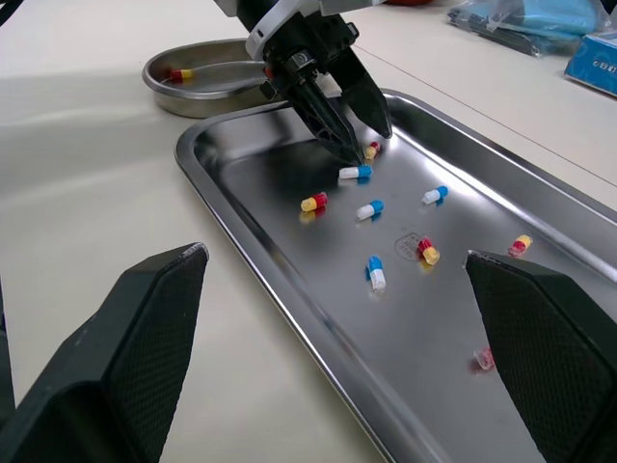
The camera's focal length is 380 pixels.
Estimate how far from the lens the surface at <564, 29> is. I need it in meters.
0.494 meters.
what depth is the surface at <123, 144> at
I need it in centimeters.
27.7 centimeters.
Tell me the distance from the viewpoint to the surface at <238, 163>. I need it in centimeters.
26.6 centimeters.
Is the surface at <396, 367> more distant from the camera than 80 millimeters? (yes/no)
Yes.
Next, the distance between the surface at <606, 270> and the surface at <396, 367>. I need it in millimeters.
153 millimeters.
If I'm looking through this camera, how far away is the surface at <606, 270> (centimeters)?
21.9 centimeters.
